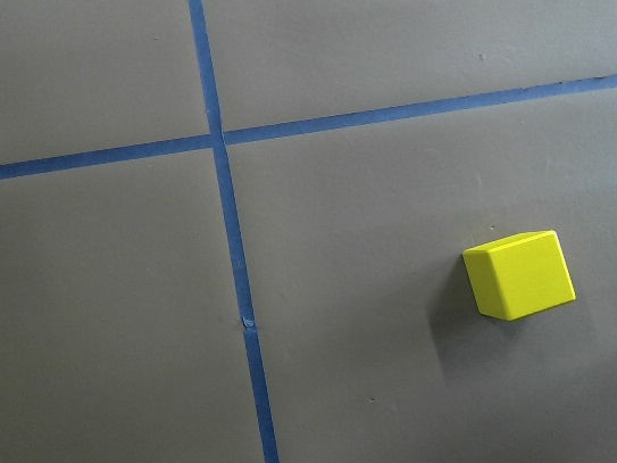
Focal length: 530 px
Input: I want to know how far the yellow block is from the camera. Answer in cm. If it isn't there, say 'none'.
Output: ~34 centimetres.
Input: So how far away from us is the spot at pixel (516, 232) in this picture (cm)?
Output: ~39 centimetres.
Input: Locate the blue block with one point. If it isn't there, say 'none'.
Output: none
